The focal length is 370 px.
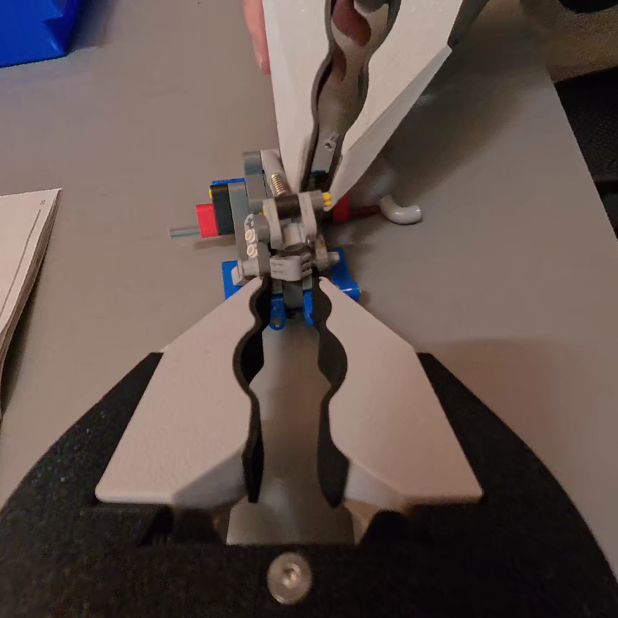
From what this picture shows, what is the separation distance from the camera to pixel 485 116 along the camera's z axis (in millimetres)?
212

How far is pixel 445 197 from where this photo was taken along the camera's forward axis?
192 mm

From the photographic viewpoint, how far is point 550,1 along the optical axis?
139.1cm

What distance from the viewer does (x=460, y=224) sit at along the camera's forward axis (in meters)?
0.18

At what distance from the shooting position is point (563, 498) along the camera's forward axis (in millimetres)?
65

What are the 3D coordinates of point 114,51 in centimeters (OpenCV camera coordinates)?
(-14.2, -18.6, 27.2)

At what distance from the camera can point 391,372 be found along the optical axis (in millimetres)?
91

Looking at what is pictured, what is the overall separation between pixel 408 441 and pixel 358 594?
0.102 feet

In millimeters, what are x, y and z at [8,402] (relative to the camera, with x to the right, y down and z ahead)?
(-142, 45, 167)

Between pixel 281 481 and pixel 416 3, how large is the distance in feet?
0.56

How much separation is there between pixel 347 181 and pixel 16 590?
0.14 m

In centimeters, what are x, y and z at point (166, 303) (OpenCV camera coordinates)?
(-7.1, -0.2, 18.2)

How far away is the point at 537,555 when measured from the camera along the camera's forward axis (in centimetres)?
5.6

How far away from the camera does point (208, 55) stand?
259 millimetres

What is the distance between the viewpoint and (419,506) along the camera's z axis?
0.06 meters
